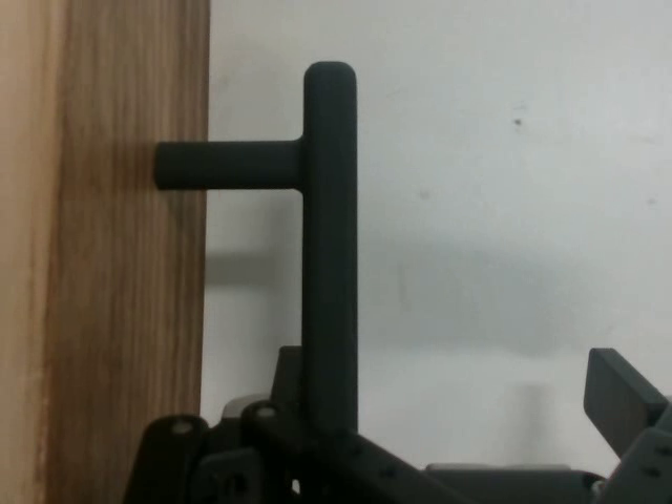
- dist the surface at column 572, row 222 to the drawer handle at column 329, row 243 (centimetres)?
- 13.1 centimetres
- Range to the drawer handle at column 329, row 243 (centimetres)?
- 13.5 centimetres
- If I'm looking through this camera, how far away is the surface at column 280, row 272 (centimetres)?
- 24.0 centimetres
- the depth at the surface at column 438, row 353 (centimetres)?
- 23.3 centimetres
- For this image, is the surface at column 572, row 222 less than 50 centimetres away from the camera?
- yes
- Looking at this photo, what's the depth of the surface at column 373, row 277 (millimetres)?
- 237 millimetres
